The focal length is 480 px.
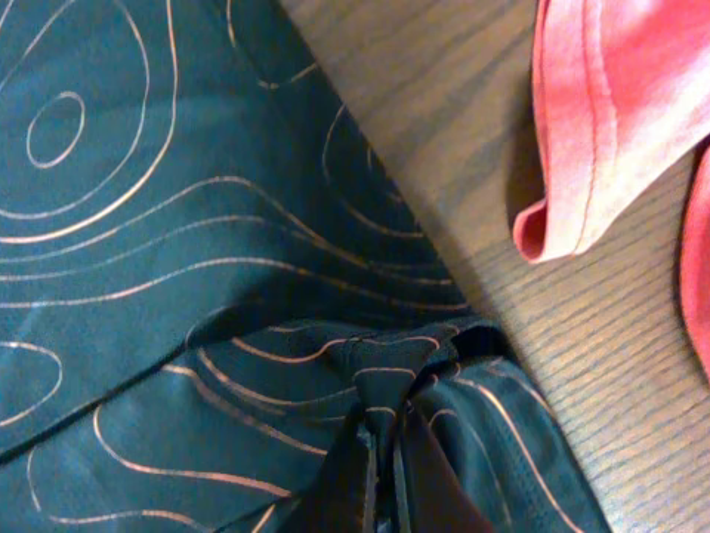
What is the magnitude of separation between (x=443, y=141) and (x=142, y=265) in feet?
0.341

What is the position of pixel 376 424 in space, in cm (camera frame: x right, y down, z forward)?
(0.4, 2.7, 8.1)

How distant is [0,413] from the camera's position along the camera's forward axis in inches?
6.45

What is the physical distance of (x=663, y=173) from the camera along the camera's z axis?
0.148 meters

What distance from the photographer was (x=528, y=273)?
15.4 centimetres

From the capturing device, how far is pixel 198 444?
0.162 m

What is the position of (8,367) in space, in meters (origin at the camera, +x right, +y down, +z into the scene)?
(-0.113, 0.033, 0.163)

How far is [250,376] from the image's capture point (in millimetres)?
158

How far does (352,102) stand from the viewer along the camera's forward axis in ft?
0.498

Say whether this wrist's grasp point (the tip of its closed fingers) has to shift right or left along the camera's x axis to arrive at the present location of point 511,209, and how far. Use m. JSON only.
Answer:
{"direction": "right", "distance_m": 0.045}

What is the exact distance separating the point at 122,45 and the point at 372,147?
82 millimetres

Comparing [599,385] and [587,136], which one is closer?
[587,136]

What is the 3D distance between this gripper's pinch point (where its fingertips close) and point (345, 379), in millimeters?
61

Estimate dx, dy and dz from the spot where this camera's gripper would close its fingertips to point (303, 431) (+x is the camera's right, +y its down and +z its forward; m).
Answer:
(-0.022, 0.020, 0.064)

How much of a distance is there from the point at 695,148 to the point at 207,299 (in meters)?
0.164

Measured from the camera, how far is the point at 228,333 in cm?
15.8

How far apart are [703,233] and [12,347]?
224mm

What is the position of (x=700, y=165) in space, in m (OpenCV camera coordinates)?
(0.109, -0.032, 0.144)

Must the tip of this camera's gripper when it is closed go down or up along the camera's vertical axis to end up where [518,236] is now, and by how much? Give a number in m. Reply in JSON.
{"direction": "up", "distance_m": 0.044}

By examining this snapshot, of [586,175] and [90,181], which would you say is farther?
[90,181]

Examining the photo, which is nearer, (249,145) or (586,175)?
(586,175)

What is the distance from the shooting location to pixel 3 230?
15.8cm

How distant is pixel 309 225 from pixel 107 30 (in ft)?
0.280

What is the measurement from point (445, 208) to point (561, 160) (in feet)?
0.127

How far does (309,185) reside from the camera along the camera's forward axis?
0.501 ft
